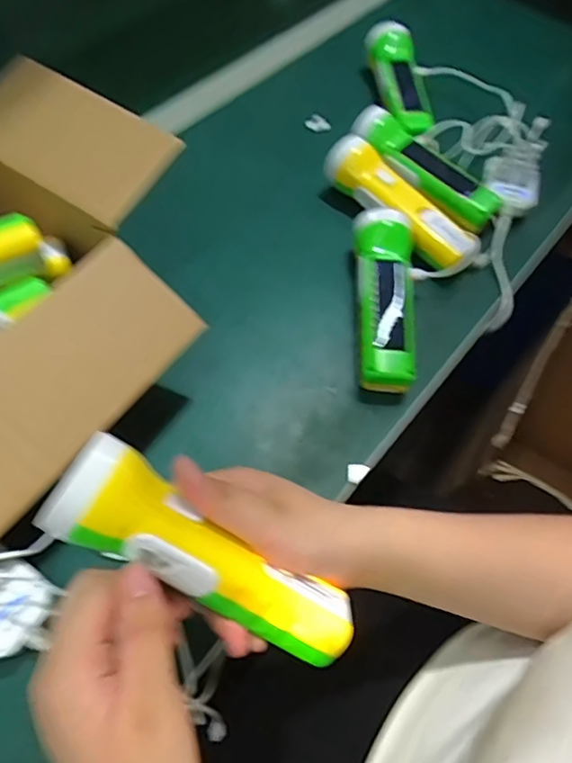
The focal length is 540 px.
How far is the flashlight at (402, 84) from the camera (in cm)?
61.9
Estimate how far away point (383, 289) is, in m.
0.454
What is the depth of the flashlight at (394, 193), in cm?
52.7
